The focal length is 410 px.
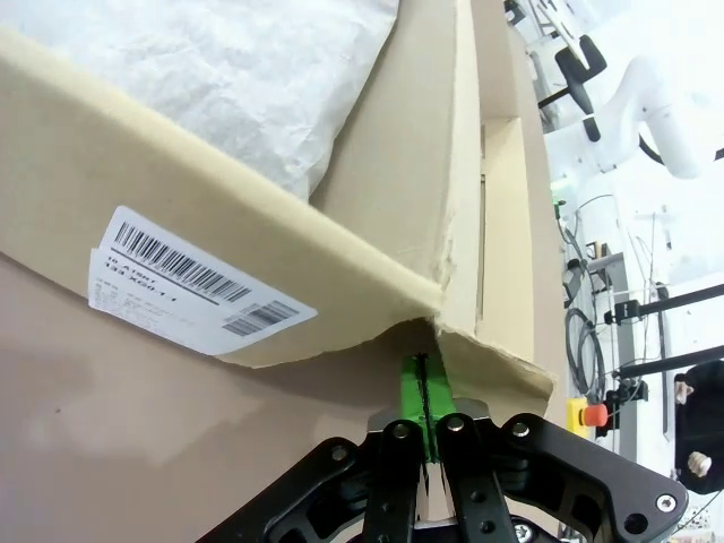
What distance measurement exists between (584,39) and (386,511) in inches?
114.82

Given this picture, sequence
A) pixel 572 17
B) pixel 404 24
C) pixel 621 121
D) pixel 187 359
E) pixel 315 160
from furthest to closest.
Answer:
pixel 572 17, pixel 621 121, pixel 404 24, pixel 187 359, pixel 315 160

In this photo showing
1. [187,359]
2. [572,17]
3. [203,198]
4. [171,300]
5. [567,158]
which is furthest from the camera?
[572,17]

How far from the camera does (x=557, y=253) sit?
18.75 inches

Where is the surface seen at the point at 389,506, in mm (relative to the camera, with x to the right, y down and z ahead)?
(5, 51, 83)

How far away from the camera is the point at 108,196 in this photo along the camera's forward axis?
2.49 inches

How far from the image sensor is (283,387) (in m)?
0.190

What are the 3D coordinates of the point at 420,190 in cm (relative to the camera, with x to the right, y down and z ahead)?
(1.5, -2.5, 11.4)

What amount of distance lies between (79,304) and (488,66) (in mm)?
389

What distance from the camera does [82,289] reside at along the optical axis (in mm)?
114

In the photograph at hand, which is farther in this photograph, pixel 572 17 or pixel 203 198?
pixel 572 17

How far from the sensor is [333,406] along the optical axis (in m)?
0.206

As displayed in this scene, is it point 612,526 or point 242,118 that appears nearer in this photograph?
point 612,526

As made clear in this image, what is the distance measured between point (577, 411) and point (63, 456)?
69.4 centimetres

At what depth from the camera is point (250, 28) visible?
0.381 ft

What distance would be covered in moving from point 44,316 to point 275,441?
0.383ft

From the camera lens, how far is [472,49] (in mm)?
153

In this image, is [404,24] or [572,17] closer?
[404,24]

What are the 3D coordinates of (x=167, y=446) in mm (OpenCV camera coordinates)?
(-82, 69, 146)

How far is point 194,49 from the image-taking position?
102 millimetres

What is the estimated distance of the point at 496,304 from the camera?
30.9 centimetres

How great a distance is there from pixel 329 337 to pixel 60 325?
4.44 inches
